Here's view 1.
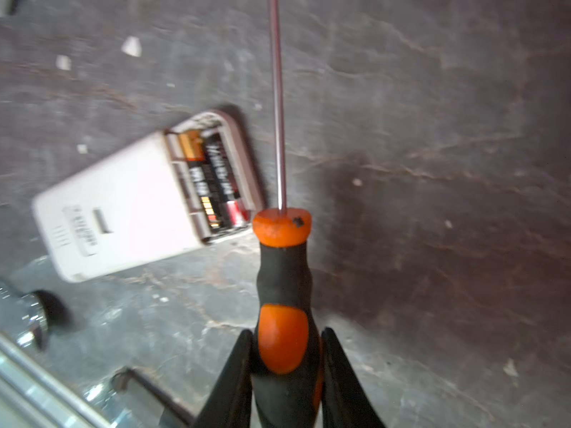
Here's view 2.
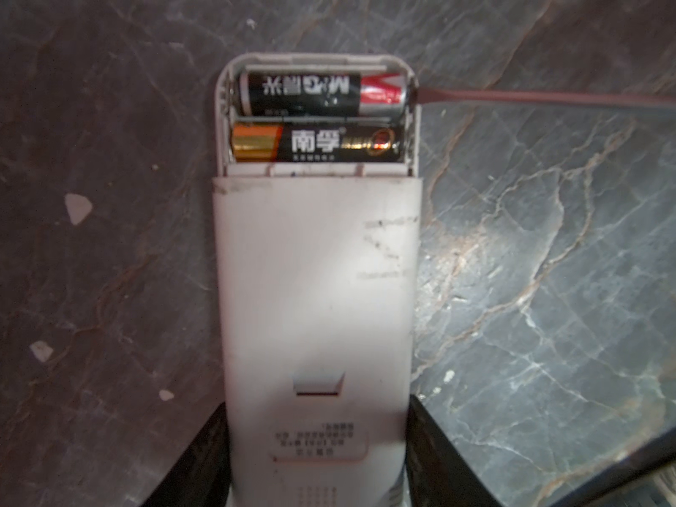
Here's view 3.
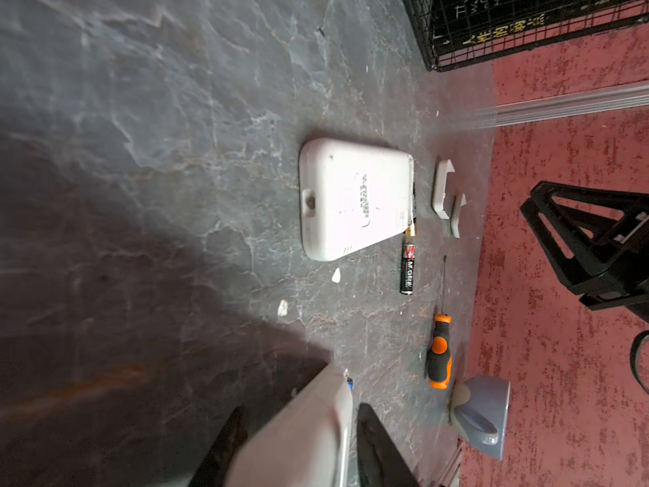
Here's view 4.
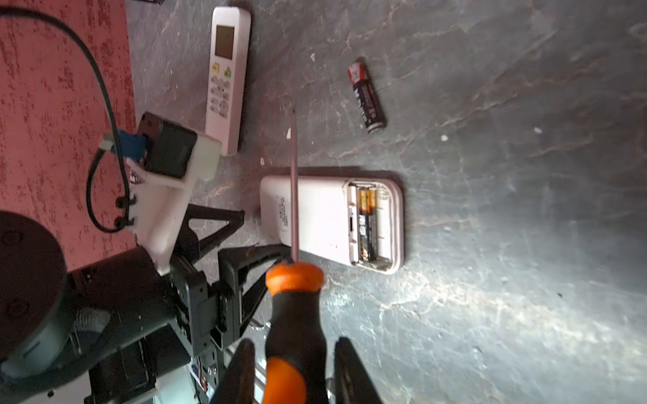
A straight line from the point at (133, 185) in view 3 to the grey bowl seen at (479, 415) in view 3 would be 55.9 centimetres long.
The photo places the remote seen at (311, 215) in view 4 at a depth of 21.8 centimetres.
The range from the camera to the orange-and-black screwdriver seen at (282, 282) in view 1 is 7.3 centimetres.
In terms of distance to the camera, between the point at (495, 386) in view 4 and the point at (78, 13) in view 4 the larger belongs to the point at (78, 13) in view 4.
